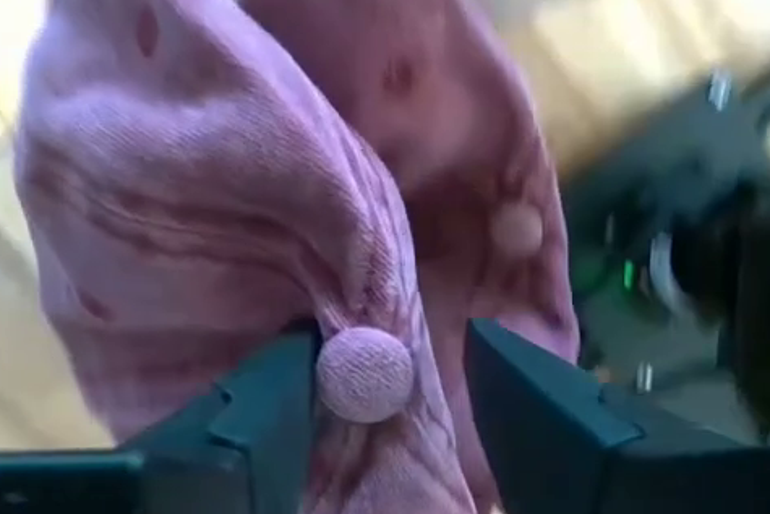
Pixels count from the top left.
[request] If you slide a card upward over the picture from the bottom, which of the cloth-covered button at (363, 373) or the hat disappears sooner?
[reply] The cloth-covered button.
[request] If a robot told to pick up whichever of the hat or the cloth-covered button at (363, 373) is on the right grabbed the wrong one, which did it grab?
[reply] The hat.
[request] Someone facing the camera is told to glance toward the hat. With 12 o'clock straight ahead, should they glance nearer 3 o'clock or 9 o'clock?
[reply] 3 o'clock.
